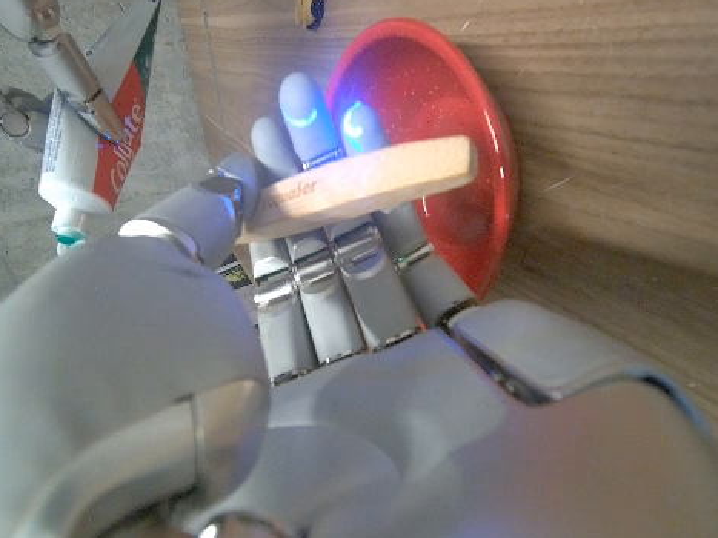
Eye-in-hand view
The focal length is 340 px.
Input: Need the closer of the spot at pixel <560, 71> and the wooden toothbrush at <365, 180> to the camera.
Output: the wooden toothbrush at <365, 180>
